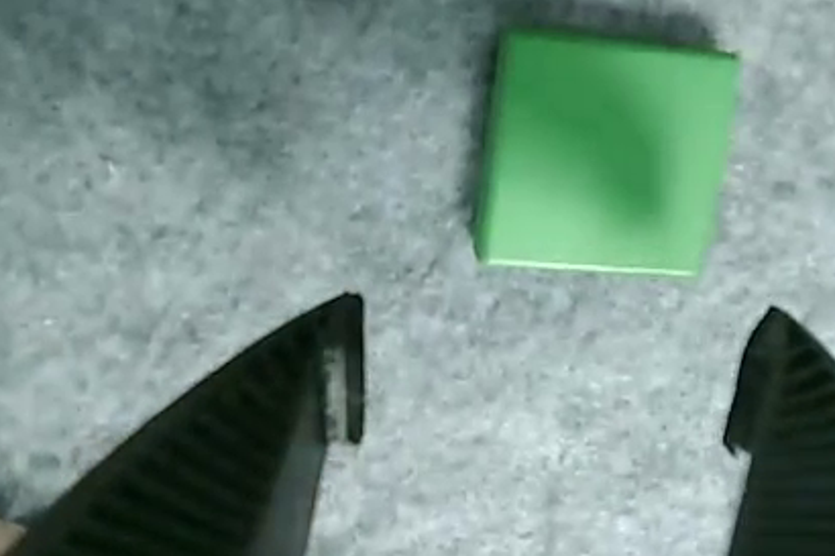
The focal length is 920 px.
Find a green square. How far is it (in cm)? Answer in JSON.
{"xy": [605, 151], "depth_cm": 14.3}
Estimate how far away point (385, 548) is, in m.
0.158
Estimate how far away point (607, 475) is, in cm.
15.7
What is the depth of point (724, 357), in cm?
15.4
